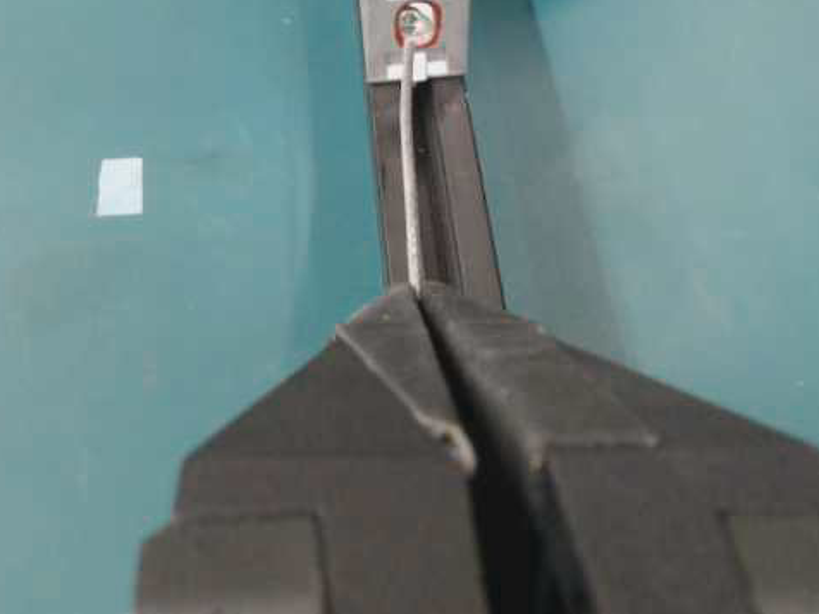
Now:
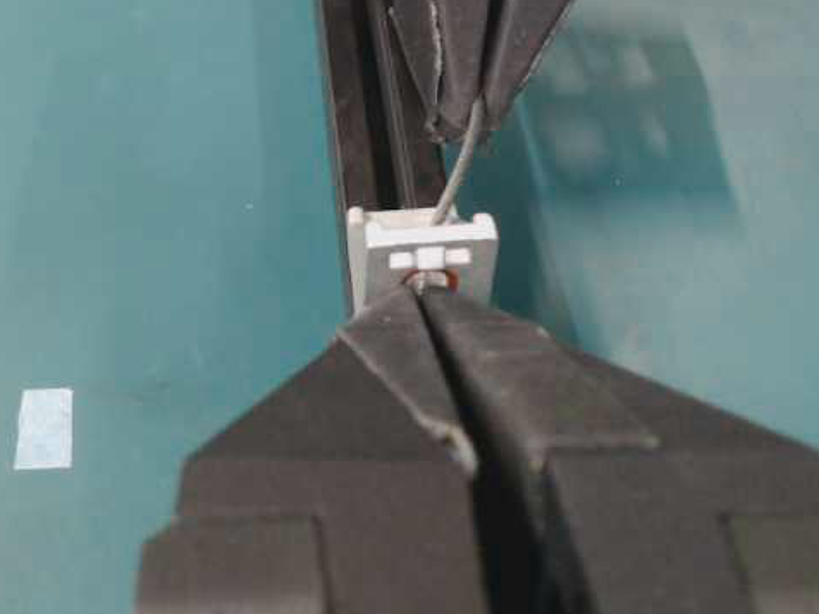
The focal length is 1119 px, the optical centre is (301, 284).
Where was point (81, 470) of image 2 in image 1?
[149, 216]
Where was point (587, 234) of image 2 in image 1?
[578, 34]
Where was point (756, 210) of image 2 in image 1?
[727, 12]
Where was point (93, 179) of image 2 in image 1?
[157, 3]
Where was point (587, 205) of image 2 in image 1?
[579, 11]
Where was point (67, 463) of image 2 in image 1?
[141, 213]
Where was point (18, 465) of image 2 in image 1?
[100, 212]
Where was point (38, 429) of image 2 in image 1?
[114, 187]
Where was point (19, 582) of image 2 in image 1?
[101, 294]
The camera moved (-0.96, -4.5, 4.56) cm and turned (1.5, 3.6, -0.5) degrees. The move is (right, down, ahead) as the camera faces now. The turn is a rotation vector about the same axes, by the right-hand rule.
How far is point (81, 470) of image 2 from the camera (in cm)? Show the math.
Same point in image 1: (149, 216)
Lens distortion: small
With the camera's turn undone = (149, 216) rotated by (-1.5, -3.6, 0.5) degrees = (77, 243)
Disparity in y = 243 - 470 = -227 px
Pixels from centre = 243 - 284 = -41 px
Depth = (focal length * move down - pixels from centre * move ahead) / disparity = (1119 * (-4.5) - (-41) * 4.56) / (-227) = (-5035.5 - (-186.96)) / (-227) = -4848.54 / (-227) = 21.4 cm
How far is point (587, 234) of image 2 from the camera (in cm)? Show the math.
Same point in image 1: (578, 34)
Lens distortion: small
With the camera's turn undone = (578, 34) rotated by (-1.5, -3.6, 0.5) degrees = (505, 70)
Disparity in y = 70 - 234 = -164 px
Pixels from centre = 70 - 284 = -214 px
Depth = (focal length * move down - pixels from centre * move ahead) / disparity = (1119 * (-4.5) - (-214) * 4.56) / (-164) = (-5035.5 - (-975.84)) / (-164) = -4059.66 / (-164) = 24.8 cm
